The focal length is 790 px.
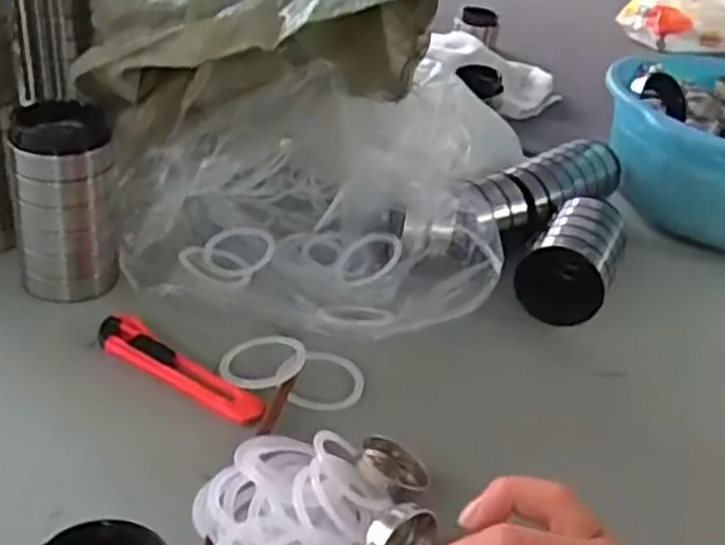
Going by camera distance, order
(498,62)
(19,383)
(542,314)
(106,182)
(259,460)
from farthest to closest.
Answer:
(498,62)
(542,314)
(106,182)
(19,383)
(259,460)

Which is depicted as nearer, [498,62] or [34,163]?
[34,163]

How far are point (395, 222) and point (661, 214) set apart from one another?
0.914 feet

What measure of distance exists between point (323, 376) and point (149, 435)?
12.8cm

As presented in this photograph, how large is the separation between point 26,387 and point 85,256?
0.368 feet

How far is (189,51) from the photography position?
1.759 feet

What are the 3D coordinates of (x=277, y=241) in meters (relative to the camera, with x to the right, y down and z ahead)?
(-0.071, -0.026, 0.663)

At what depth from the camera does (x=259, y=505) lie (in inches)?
16.41

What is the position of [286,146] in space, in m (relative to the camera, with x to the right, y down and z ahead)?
(-0.069, -0.113, 0.714)

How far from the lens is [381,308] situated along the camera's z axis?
0.596m

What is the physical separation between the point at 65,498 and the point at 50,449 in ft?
0.124

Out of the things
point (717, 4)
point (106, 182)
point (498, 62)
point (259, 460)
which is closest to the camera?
point (259, 460)

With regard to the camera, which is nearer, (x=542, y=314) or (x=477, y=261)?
(x=477, y=261)

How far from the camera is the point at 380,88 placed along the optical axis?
0.615 meters

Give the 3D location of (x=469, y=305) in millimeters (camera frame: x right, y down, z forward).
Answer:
(73, 23, 542)

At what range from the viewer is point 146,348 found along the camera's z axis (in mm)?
530

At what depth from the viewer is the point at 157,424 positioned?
1.588 ft

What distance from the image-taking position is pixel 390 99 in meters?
0.616

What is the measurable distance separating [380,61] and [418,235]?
0.459ft

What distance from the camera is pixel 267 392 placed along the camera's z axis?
0.511 meters

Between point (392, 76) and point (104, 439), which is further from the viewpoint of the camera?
point (392, 76)

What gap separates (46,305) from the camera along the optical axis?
1.878ft

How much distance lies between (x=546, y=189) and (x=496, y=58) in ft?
1.242
